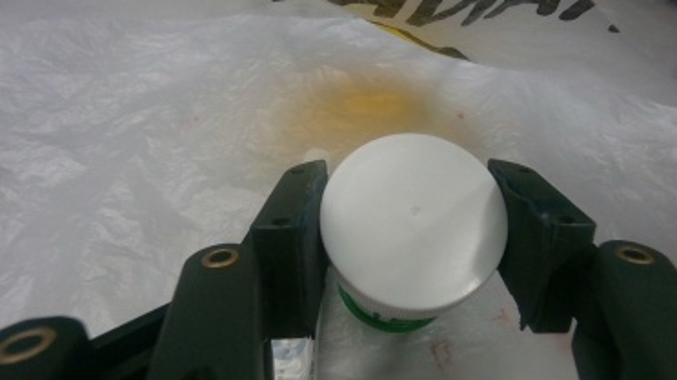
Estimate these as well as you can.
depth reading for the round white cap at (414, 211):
0.095 metres
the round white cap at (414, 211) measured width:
0.044 metres
